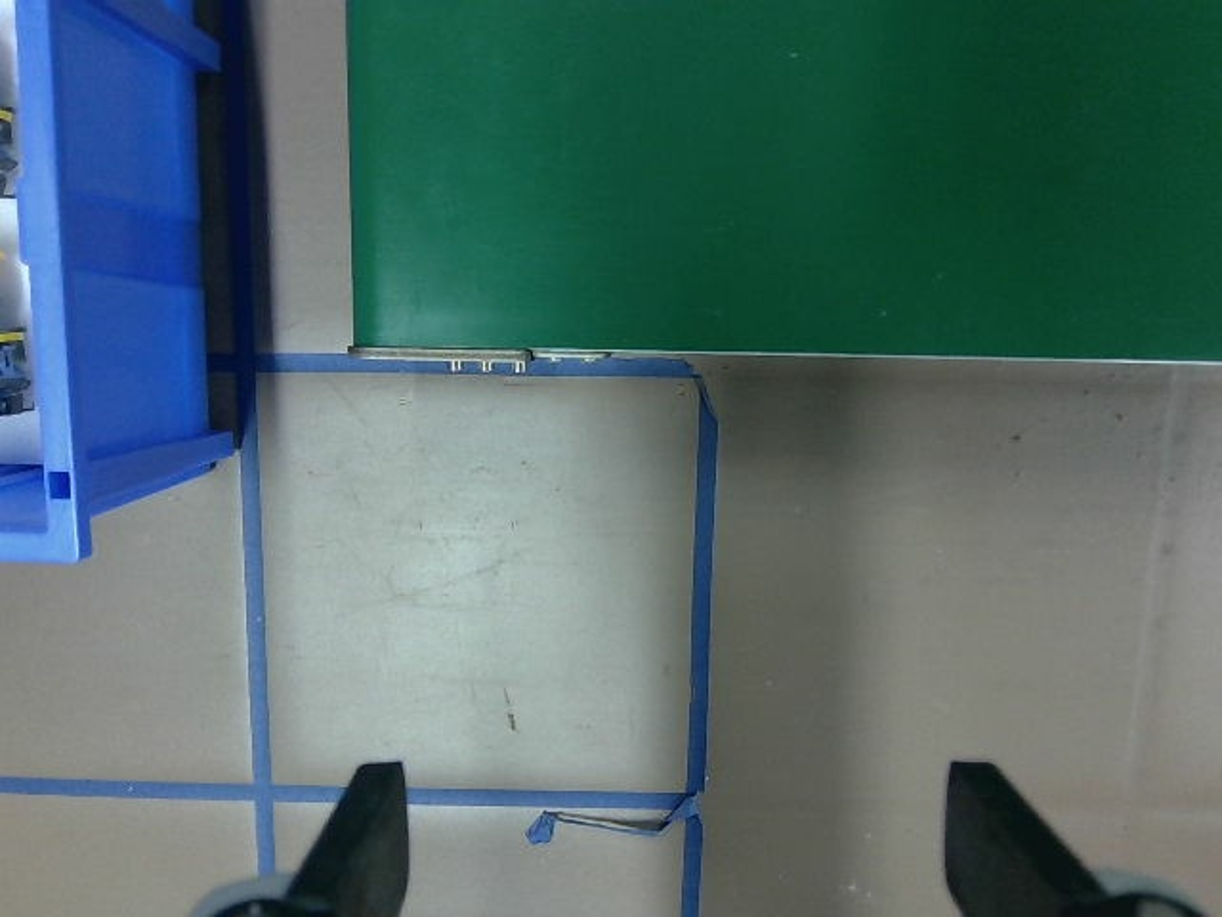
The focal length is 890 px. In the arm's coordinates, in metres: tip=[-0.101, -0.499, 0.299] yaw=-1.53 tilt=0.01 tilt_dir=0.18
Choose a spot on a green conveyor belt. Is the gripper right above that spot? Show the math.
Green conveyor belt: at (785, 172)
Going straight down, the gripper lands at: (645, 511)
Error right in the image ≈ 0.060 m
Error up in the image ≈ 0.156 m
Image right, in the arm's axes = (cos(yaw), sin(yaw)) = (cos(-1.53), sin(-1.53)) = (0.041, -0.999)
Image up, in the arm's axes = (-sin(yaw), cos(yaw)) = (0.999, 0.041)
Move = error right * image right + error up * image up = 0.060 * (0.041, -0.999) + 0.156 * (0.999, 0.041) = (0.158, -0.054) m
New position = tip + move = (-0.101, -0.499) + (0.158, -0.054) = (0.057, -0.553) m
Distance to move = sqrt(0.158^2 + (-0.054)^2) = 0.167 m
Lined up (within 0.02 m)? 0.167 >= 0.02, so no
